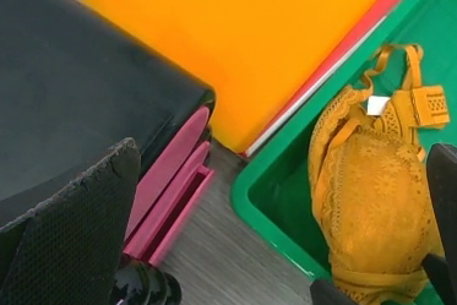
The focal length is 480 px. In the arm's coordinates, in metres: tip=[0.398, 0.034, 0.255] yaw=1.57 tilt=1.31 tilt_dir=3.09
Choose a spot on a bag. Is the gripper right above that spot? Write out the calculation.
Bag: pixel (373, 211)
Going straight down, the gripper lands at: (227, 250)
Gap right in the image: about 0.087 m
Gap up in the image: about 0.017 m
Image right, in the arm's axes = (cos(yaw), sin(yaw)) = (cos(1.57), sin(1.57)) = (0.001, 1.000)
Image up, in the arm's axes = (-sin(yaw), cos(yaw)) = (-1.000, 0.001)
Move = gap right * image right + gap up * image up = 0.087 * (0.001, 1.000) + 0.017 * (-1.000, 0.001) = (-0.017, 0.087) m
Goal = tip + move = (0.398, 0.034) + (-0.017, 0.087) = (0.381, 0.121) m
Distance to move = sqrt((-0.017)^2 + 0.087^2) = 0.089 m
Lined up (within 0.02 m)? 0.089 >= 0.02, so no
